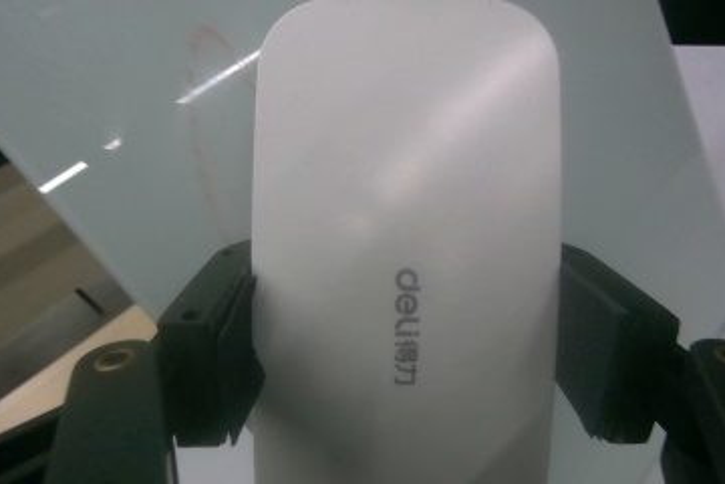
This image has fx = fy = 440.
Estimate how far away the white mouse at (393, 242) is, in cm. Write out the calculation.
Actual size: about 6.0 cm
Opposite edges: (254, 242), (560, 242)
Apparent size = 560 - 254 = 306 px
Depth = focal length * actual size / apparent size = 440 * 6.0 / 306 = 8.6 cm
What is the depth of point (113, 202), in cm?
10.1
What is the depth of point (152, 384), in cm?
6.1
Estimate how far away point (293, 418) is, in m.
0.088
